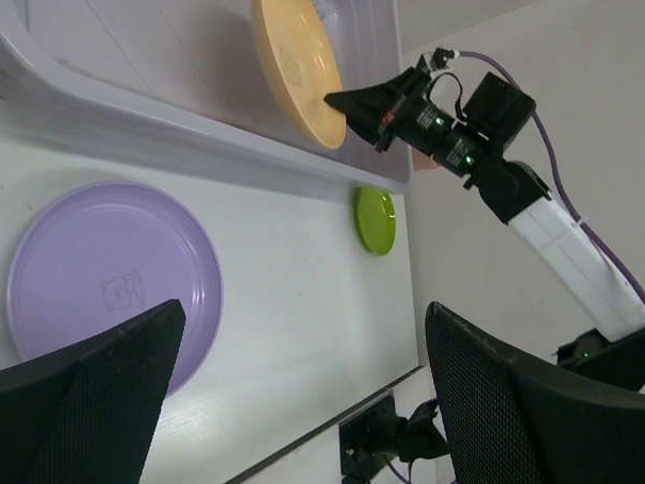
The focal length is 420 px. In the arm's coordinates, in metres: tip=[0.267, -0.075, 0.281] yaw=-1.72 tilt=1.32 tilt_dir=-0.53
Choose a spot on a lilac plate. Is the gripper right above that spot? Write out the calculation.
Lilac plate: pixel (116, 249)
Going straight down, the gripper lands at: (9, 329)
Gap right in the picture ≈ 0.073 m
Gap up in the picture ≈ 0.076 m
Picture right, in the arm's axes = (cos(yaw), sin(yaw)) = (cos(-1.72), sin(-1.72)) = (-0.149, -0.989)
Picture up, in the arm's axes = (-sin(yaw), cos(yaw)) = (0.989, -0.149)
Move = gap right × picture right + gap up × picture up = 0.073 × (-0.149, -0.989) + 0.076 × (0.989, -0.149) = (0.064, -0.084) m
Goal = tip + move = (0.267, -0.075) + (0.064, -0.084) = (0.331, -0.159) m
Distance to move = √(0.064² + (-0.084)²) = 0.106 m
Lined up (within 0.02 m)? 0.106 ≥ 0.02, so no
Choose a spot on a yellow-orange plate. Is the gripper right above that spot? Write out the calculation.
Yellow-orange plate: pixel (291, 37)
Going straight down, the gripper lands at: (9, 329)
Gap right in the picture ≈ 0.191 m
Gap up in the picture ≈ 0.338 m
Picture right, in the arm's axes = (cos(yaw), sin(yaw)) = (cos(-1.72), sin(-1.72)) = (-0.149, -0.989)
Picture up, in the arm's axes = (-sin(yaw), cos(yaw)) = (0.989, -0.149)
Move = gap right × picture right + gap up × picture up = 0.191 × (-0.149, -0.989) + 0.338 × (0.989, -0.149) = (0.306, -0.239) m
Goal = tip + move = (0.267, -0.075) + (0.306, -0.239) = (0.573, -0.314) m
Distance to move = √(0.306² + (-0.239)²) = 0.388 m
Lined up (within 0.02 m)? 0.388 ≥ 0.02, so no
